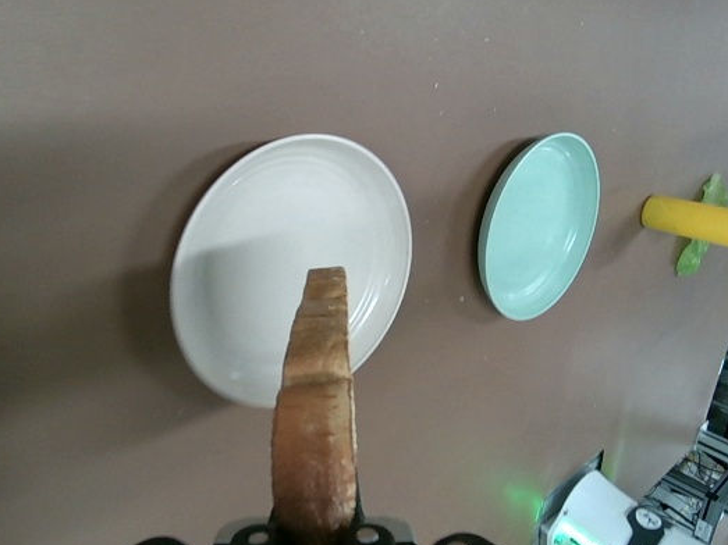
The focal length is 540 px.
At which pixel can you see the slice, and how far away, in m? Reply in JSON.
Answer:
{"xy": [315, 410], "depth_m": 0.124}

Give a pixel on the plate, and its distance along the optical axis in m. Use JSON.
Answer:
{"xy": [280, 231], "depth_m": 0.375}

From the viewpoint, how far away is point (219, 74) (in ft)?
1.092

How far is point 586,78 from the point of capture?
23.38 inches

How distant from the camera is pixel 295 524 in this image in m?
0.118

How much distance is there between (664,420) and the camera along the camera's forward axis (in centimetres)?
116.1

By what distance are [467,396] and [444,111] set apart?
323 millimetres

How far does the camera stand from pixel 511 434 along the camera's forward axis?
714 millimetres

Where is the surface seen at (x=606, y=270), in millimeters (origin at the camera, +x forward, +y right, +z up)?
(758, 339, 3)

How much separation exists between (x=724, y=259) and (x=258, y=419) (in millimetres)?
1078

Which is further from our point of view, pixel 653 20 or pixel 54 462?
pixel 653 20

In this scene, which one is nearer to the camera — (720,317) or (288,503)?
(288,503)

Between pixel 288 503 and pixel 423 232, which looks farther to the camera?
pixel 423 232

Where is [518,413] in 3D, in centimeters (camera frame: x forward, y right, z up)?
(71.2, 20.5, -18.8)

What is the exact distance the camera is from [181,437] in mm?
384

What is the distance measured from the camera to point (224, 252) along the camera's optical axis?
1.148 feet

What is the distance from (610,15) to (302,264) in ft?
1.496

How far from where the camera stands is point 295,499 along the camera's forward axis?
118 mm

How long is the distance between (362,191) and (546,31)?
267 mm
